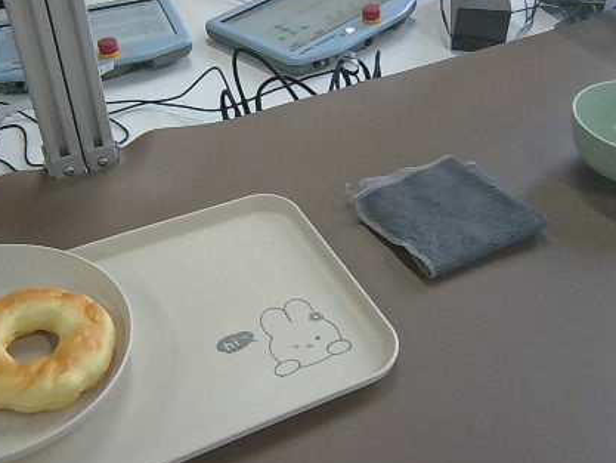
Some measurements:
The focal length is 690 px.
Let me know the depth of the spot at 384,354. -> 486 mm.
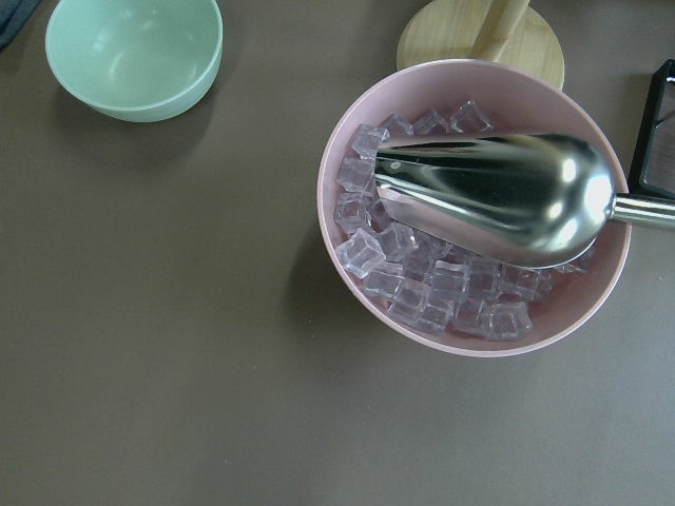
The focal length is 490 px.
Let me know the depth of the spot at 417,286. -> 335 mm.
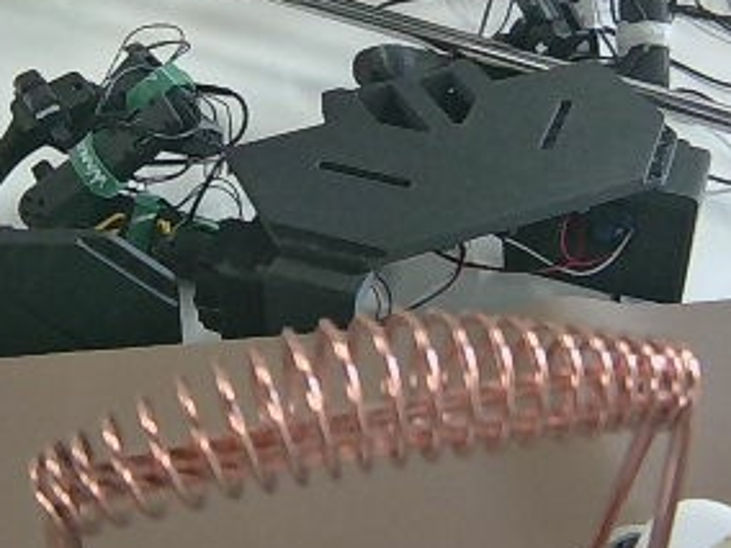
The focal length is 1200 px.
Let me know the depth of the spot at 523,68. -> 846 mm.
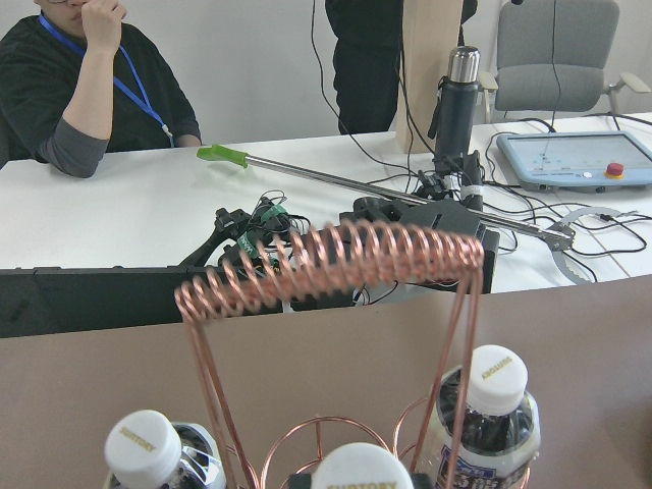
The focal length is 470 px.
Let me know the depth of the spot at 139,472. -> 201 mm.
